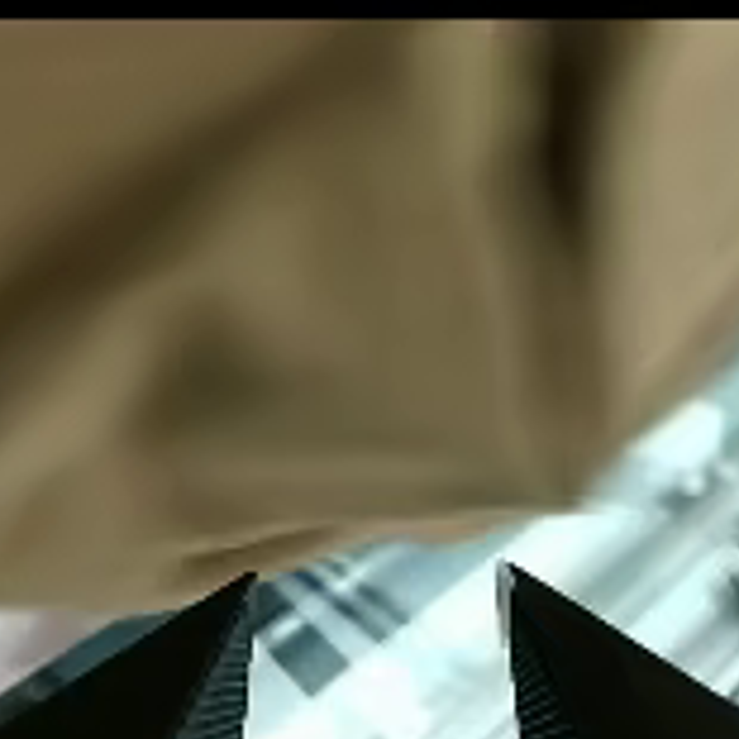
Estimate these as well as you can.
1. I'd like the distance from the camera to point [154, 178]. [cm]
29.7 cm.
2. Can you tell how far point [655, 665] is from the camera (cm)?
13.2 cm.
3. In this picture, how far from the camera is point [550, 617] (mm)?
147 mm.
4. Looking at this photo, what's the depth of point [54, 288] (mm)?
294 mm.
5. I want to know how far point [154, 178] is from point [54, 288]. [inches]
1.5 in.
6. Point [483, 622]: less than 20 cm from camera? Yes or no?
No.
